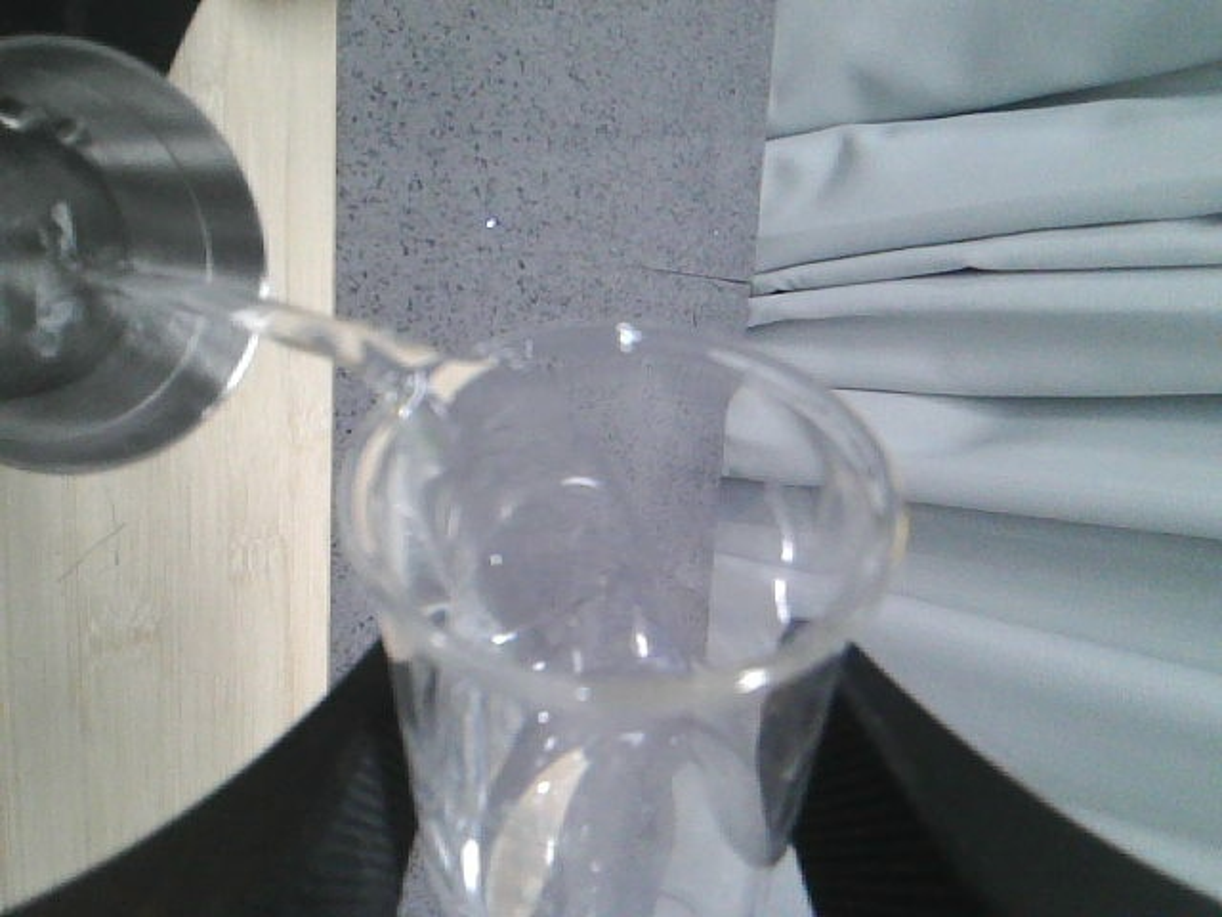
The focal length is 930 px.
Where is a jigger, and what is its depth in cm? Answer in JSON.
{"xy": [94, 247], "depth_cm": 12.5}
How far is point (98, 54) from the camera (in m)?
0.107
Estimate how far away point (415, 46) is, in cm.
32.3
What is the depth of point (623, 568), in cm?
12.2
